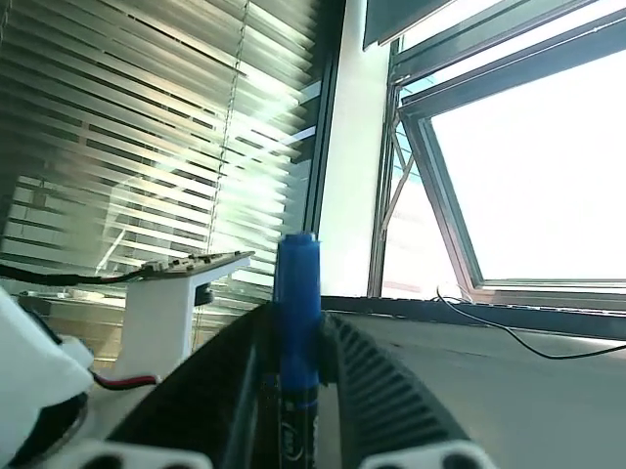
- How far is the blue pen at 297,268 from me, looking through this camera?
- around 0.121 meters
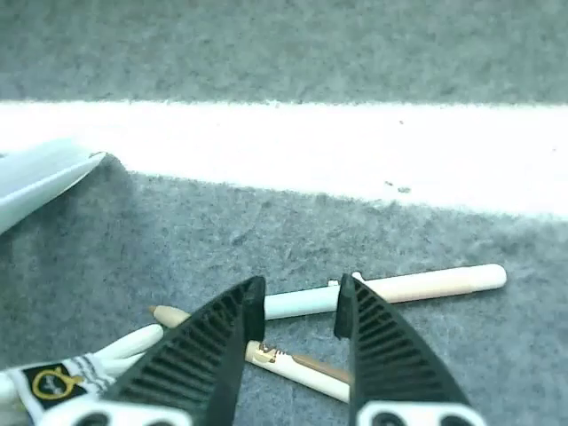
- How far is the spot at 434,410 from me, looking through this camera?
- around 0.075 meters
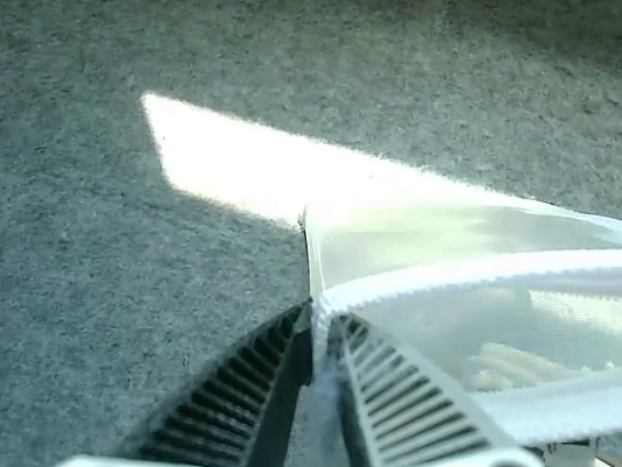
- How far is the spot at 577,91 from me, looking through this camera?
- around 0.356 meters
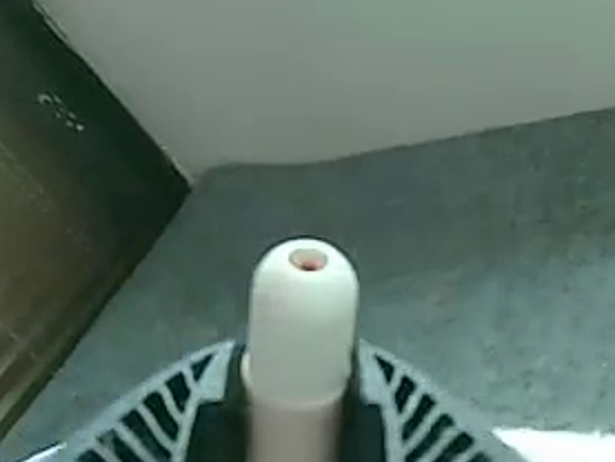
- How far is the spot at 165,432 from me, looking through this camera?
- around 0.116 meters
